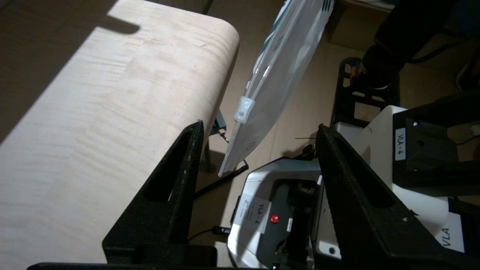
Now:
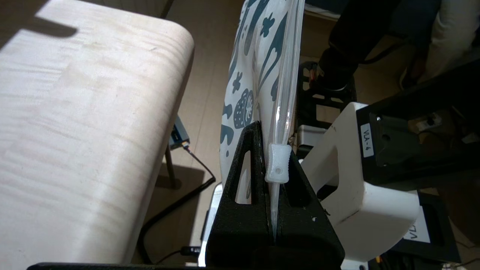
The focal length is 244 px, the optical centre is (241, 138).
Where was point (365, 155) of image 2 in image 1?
[397, 158]
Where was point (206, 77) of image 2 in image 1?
[246, 67]
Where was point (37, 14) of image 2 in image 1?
[109, 13]
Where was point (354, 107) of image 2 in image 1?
[392, 110]
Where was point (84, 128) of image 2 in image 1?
[144, 114]
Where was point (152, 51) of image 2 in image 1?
[201, 48]
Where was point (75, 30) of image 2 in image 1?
[138, 27]
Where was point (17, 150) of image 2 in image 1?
[93, 130]
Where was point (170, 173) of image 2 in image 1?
[207, 158]
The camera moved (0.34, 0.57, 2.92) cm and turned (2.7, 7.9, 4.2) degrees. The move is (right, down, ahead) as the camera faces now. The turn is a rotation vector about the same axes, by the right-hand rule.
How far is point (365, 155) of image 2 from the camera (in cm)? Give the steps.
Match in image 1: (397, 158)
Lens distortion: small
Without the rotation = (397, 158) rotated by (-2.7, -7.9, -4.2) degrees = (355, 158)
Shift in x = 355 - 365 = -10 px
Pixels from centre = 355 - 241 = 114 px
Depth = (focal length × move right - pixels from centre × move ahead) / shift = (244 × 0.34 - 114 × 2.92) / (-10) = (82.96 - 332.88) / (-10) = -249.92 / (-10) = 25.0 cm
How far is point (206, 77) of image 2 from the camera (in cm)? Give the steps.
Match in image 1: (246, 67)
Lens distortion: small
Without the rotation = (246, 67) rotated by (-2.7, -7.9, -4.2) degrees = (208, 80)
Shift in y = 80 - 77 = 3 px, too small to triangulate
Estimated depth ≈ 132.5 cm
